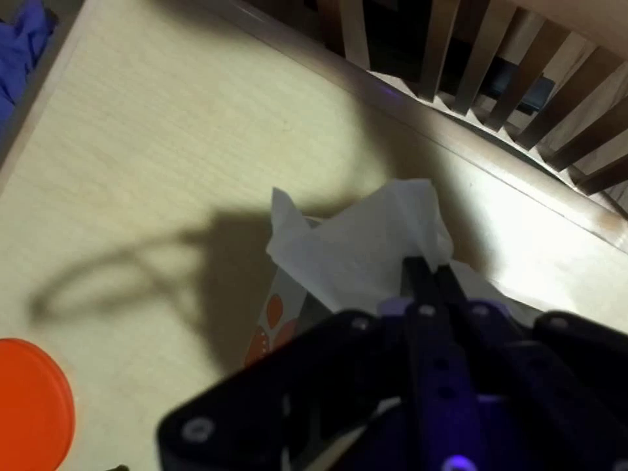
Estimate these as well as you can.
Which object has the greater depth, the spot at x=532, y=369 or the spot at x=260, y=270?
A) the spot at x=260, y=270
B) the spot at x=532, y=369
Answer: A
What's the distance from my viewpoint to the spot at x=398, y=453?
A) 734 mm
B) 82 mm
C) 170 mm
D) 353 mm
Answer: B
Looking at this photo, what's the depth of the spot at x=56, y=202?
A) 342 mm
B) 1029 mm
C) 713 mm
D) 494 mm
Answer: D
how far away is the spot at x=509, y=38 from the camera in this shot
A) 450 mm
B) 308 mm
Answer: A
Depth-wise, the spot at x=449, y=144 or the spot at x=366, y=235: which comes first?
A) the spot at x=366, y=235
B) the spot at x=449, y=144
Answer: A
